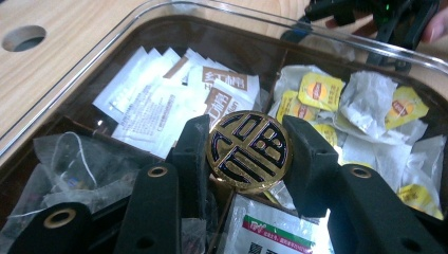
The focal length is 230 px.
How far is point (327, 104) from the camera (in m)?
0.18
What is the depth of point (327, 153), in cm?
7.4
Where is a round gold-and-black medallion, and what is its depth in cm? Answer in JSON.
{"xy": [248, 151], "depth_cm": 9.0}
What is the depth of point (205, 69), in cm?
20.7
